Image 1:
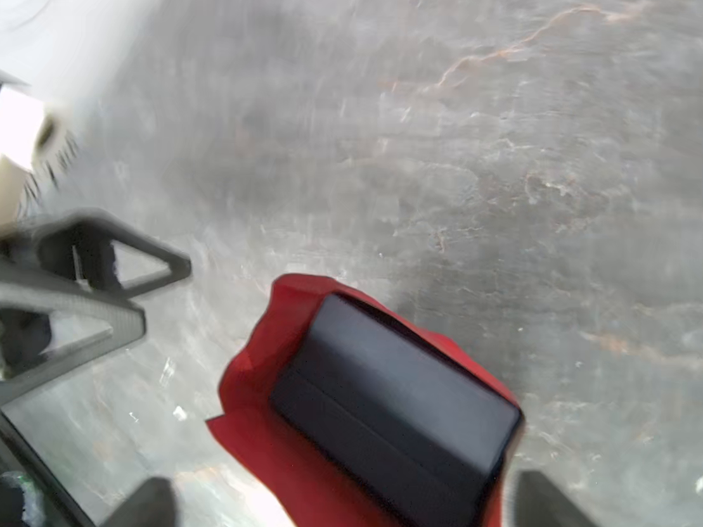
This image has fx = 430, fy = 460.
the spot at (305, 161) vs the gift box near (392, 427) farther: spot at (305, 161)
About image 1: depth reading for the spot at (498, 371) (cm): 35.3
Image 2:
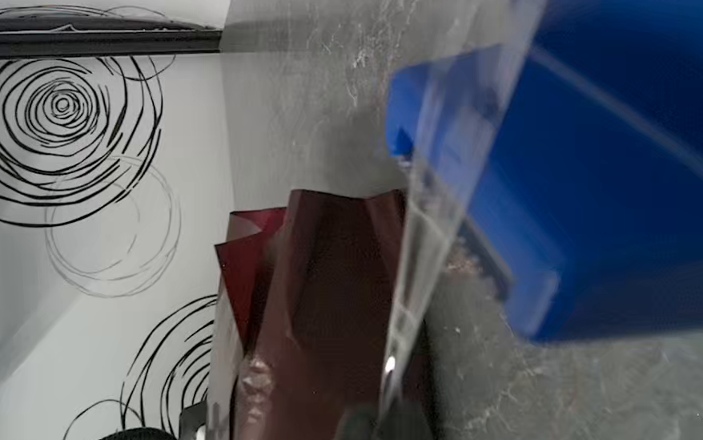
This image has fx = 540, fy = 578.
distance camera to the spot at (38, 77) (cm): 84.9
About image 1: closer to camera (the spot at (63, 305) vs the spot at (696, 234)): spot at (63, 305)
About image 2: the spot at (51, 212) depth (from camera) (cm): 85.1
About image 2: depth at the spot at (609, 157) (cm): 6.3
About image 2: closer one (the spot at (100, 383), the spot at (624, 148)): spot at (624, 148)
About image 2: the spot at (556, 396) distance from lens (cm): 16.5
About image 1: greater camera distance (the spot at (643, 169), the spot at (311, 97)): spot at (311, 97)
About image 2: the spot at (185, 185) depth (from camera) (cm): 90.4
